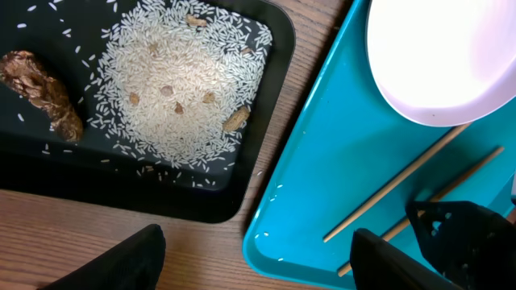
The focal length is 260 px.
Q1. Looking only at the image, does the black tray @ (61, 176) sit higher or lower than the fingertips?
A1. Higher.

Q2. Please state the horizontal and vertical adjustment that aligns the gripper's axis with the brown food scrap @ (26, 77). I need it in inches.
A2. 6.6 in to the left, 1.3 in up.

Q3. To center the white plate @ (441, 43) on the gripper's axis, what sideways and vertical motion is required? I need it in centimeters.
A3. 16.9 cm to the right, 5.2 cm up.

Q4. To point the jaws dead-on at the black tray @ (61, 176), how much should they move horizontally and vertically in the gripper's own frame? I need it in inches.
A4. 6.9 in to the left, 2.1 in down.

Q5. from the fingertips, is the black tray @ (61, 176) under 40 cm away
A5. Yes.

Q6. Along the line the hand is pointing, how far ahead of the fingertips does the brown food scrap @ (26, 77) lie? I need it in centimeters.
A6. Around 11.9 cm.

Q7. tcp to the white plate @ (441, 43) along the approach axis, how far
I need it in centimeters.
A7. Around 18.7 cm.

